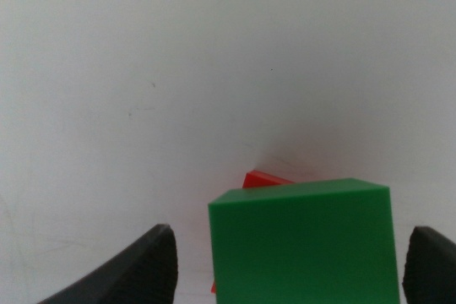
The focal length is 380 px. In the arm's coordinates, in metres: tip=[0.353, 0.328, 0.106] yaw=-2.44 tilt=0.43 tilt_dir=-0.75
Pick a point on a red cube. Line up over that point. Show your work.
Red cube: at (268, 179)
Where the gripper would land: (290, 253)
Offset right in the image ≈ -0.011 m
Offset up in the image ≈ 0.022 m
Image right, in the arm's axes = (cos(yaw), sin(yaw)) = (cos(-2.44), sin(-2.44)) = (-0.764, -0.645)
Image up, in the arm's axes = (-sin(yaw), cos(yaw)) = (0.645, -0.764)
Move = offset right × image right + offset up × image up = -0.011 × (-0.764, -0.645) + 0.022 × (0.645, -0.764) = (0.023, -0.010) m
New position = tip + move = (0.353, 0.328) + (0.023, -0.010) = (0.376, 0.318) m
Length of the move = √(0.023² + (-0.010)²) = 0.025 m
Lined up before the move (within 0.02 m)? 0.025 ≥ 0.02, so no
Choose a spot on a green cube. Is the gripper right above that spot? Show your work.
Green cube: at (304, 245)
Where the gripper would land: (290, 253)
Offset right in the image ≈ 0.004 m
Offset up in the image ≈ 0.005 m
Image right, in the arm's axes = (cos(yaw), sin(yaw)) = (cos(-2.44), sin(-2.44)) = (-0.764, -0.645)
Image up, in the arm's axes = (-sin(yaw), cos(yaw)) = (0.645, -0.764)
Move = offset right × image right + offset up × image up = 0.004 × (-0.764, -0.645) + 0.005 × (0.645, -0.764) = (0.000, -0.006) m
New position = tip + move = (0.353, 0.328) + (0.000, -0.006) = (0.353, 0.322) m
Length of the move = √(0.000² + (-0.006)²) = 0.006 m
Lined up (within 0.02 m)? 0.006 < 0.02, so yes
